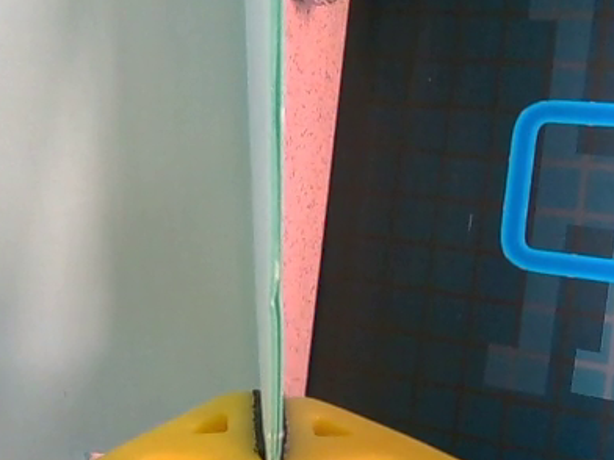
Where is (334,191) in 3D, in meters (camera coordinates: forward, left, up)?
(0.526, -0.023, 0.033)

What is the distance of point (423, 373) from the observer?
515 mm

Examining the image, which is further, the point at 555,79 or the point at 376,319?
the point at 376,319

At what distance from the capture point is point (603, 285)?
1.562 ft

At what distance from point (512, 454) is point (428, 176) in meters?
0.230

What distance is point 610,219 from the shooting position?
47.2cm

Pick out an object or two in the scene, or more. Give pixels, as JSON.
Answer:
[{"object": "paper box", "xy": [14, 102]}]

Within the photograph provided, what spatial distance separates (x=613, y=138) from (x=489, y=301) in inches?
6.04

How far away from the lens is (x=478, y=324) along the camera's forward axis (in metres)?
0.501

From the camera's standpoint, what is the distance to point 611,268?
0.474 m

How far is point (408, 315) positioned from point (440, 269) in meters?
0.046

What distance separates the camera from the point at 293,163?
424 mm

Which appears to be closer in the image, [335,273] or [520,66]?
[520,66]

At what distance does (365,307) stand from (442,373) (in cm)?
8.0

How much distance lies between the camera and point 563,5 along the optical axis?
1.546 feet

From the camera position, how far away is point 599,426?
0.483m

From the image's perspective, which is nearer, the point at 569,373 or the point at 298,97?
the point at 298,97

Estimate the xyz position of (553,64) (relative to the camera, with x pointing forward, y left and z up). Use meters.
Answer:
(0.476, -0.189, 0.127)
